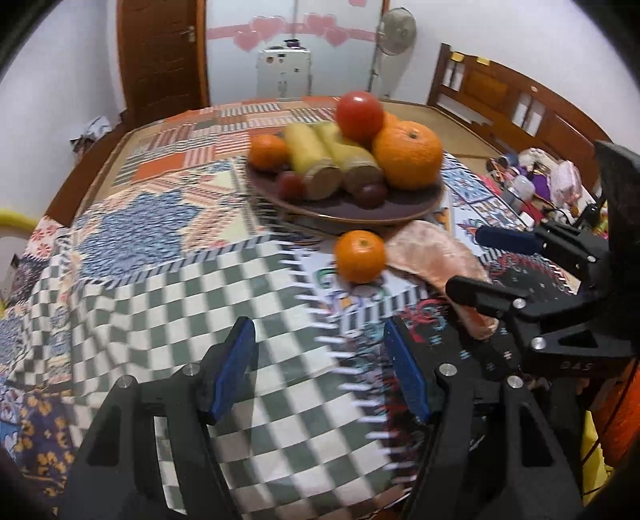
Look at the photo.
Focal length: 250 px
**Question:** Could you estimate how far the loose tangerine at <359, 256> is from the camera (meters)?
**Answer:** 0.142 meters

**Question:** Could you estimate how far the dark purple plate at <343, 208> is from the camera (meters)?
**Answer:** 0.192 meters

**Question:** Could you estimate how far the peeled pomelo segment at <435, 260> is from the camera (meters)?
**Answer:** 0.152 meters

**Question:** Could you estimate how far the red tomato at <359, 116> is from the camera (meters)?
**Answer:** 0.186 meters

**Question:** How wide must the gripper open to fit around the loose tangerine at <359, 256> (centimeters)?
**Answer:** 3.2 centimeters

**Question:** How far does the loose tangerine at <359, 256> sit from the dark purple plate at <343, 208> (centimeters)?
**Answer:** 6.3 centimeters

